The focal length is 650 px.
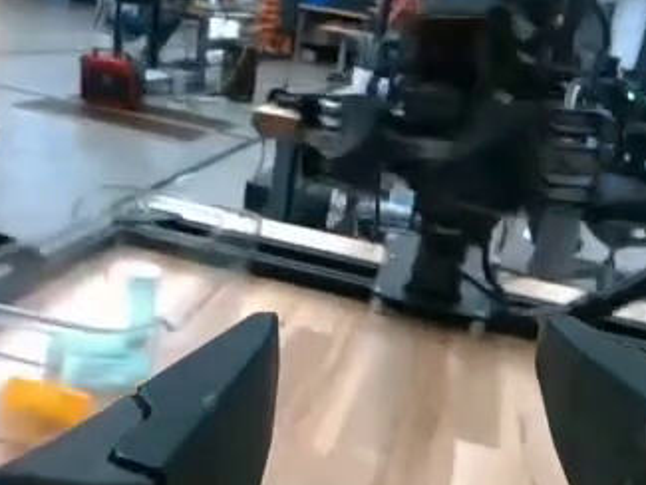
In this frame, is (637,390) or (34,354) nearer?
(637,390)

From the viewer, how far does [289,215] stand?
1.94 m

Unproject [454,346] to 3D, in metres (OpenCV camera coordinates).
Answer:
(0.134, 0.106, 0.648)

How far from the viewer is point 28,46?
18.313 ft

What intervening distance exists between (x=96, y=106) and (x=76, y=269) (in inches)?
198.50

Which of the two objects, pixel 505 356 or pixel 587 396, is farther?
pixel 505 356

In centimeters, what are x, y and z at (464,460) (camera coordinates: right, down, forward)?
(10.7, 16.4, 48.0)

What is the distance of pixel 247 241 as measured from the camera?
777 millimetres

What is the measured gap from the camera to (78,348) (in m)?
0.39

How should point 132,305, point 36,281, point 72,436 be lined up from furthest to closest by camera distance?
point 36,281 > point 132,305 > point 72,436

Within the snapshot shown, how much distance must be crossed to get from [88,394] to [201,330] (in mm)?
127

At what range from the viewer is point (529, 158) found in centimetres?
36.9

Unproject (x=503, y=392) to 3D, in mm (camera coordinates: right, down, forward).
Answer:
(165, 137, 579)

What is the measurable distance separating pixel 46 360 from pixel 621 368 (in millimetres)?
381

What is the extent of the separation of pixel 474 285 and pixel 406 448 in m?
0.27

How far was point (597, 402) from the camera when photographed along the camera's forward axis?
0.08m

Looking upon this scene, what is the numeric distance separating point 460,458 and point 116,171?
12.198 feet

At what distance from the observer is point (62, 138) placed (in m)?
4.44

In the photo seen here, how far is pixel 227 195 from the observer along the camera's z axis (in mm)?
3693

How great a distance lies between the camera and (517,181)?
0.37 m

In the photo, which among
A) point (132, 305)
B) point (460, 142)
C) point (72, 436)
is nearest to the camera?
point (72, 436)

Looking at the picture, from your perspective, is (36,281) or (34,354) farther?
(36,281)

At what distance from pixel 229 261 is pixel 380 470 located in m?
0.34
